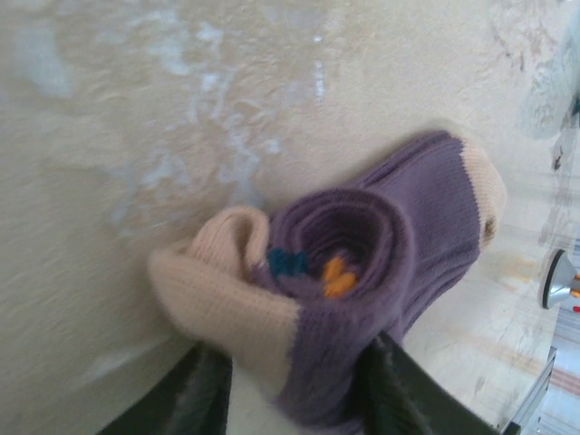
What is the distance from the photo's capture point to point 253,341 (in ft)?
0.245

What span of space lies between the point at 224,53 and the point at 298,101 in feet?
0.087

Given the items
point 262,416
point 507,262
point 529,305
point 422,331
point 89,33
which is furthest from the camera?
point 529,305

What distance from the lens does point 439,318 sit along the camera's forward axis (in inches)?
8.21

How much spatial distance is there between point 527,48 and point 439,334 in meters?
0.186

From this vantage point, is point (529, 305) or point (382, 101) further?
point (529, 305)

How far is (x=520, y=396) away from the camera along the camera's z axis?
17.50 inches

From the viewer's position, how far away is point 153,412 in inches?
2.20

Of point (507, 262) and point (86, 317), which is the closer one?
point (86, 317)

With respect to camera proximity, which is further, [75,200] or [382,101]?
[382,101]

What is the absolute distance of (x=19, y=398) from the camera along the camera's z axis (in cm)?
6.9

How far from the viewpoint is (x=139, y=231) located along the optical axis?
0.079 metres

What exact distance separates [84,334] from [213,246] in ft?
0.109

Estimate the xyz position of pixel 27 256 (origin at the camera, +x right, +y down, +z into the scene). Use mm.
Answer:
(-49, 8, 66)

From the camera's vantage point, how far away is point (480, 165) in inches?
6.27

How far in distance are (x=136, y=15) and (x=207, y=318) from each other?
63 millimetres

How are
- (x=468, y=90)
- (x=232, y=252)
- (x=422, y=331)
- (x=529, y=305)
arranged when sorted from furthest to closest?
(x=529, y=305), (x=422, y=331), (x=468, y=90), (x=232, y=252)

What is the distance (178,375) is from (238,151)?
5.4cm

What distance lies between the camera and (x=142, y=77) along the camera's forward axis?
0.239ft

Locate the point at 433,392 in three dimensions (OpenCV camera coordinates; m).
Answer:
(0.025, 0.030, 0.060)

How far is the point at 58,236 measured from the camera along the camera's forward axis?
0.225 ft

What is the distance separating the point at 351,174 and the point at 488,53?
0.402 ft

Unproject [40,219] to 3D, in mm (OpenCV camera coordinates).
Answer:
(-46, 1, 66)
